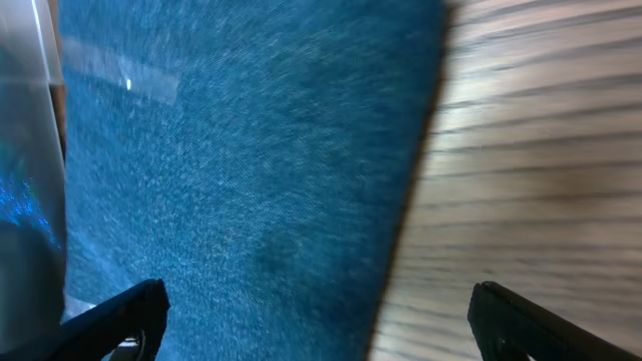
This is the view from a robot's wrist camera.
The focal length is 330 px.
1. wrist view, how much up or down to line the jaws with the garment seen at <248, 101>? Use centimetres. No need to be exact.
up: 5 cm
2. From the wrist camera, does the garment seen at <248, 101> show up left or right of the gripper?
left
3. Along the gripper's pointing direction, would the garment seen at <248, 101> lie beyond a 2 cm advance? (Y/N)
Y
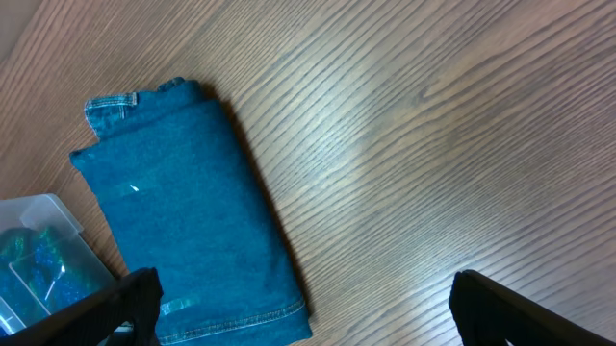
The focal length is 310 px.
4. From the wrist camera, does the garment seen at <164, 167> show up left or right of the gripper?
left
